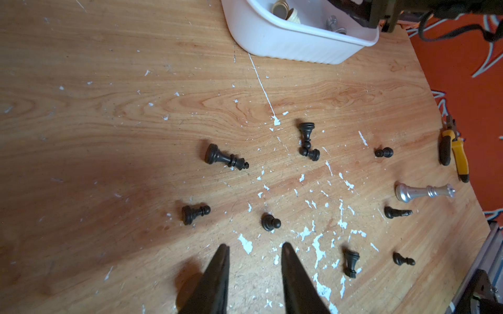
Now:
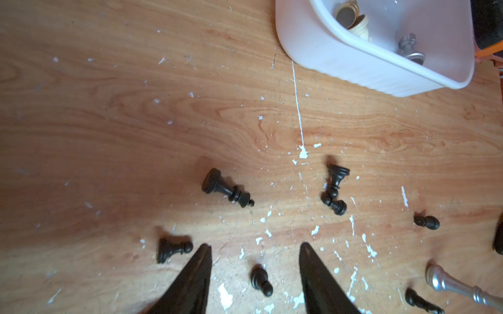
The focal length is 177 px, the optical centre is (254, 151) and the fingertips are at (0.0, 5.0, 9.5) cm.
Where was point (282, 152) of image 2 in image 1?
[260, 124]
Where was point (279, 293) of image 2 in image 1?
[287, 232]
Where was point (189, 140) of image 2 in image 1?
[184, 129]
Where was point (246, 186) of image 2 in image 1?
[239, 155]
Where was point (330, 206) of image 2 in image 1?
[308, 155]
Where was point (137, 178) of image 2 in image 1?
[151, 167]
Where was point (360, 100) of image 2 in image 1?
[309, 73]
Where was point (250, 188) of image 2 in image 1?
[243, 156]
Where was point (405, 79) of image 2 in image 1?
[334, 47]
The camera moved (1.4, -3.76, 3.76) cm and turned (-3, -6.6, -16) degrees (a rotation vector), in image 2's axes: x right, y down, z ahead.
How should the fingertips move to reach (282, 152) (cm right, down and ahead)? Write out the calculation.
Same point in image 1: (260, 124)
Lens distortion: small
With the camera's turn undone = (260, 124) rotated by (3, 6.6, 16) degrees = (289, 120)
Disparity in y = 120 - 152 = -32 px
Pixels from centre = 120 - 151 = -31 px
Depth = (focal length * move down - pixels from centre * move ahead) / disparity = (177 * (-3.76) - (-31) * 3.76) / (-32) = (-665.52 - (-116.56)) / (-32) = -548.96 / (-32) = 17.2 cm
Right of the camera = (x - centre x) * depth / focal length = (282 - 254) * 17.2 / 177 = 2.7 cm
Down from the camera = (y - centre y) * depth / focal length = (152 - 151) * 17.2 / 177 = 0.1 cm
From the fingertips = (right, down, depth) - fingertips = (2.7, 0.1, 17.2) - (0.0, 5.0, 9.5) = (2.7, -4.9, 7.7) cm
If I closed now, would that point be between the fingertips? no
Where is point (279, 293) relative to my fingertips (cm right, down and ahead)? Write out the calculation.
Same point in image 1: (287, 232)
Lens distortion: small
With the camera's turn undone = (287, 232) rotated by (3, 6.6, 16) degrees = (285, 231)
Disparity in y = 231 - 293 = -62 px
Pixels from centre = 231 - 151 = 80 px
Depth = (focal length * move down - pixels from centre * move ahead) / disparity = (177 * (-3.76) - 80 * 3.76) / (-62) = (-665.52 - 300.8) / (-62) = -966.32 / (-62) = 15.6 cm
Right of the camera ~ 2.2 cm
Down from the camera ~ 11.8 cm
From the fingertips = (right, down, depth) - fingertips = (2.2, 11.8, 15.6) - (0.0, 5.0, 9.5) = (2.2, 6.8, 6.1) cm
If I closed now, would that point be between the fingertips? no
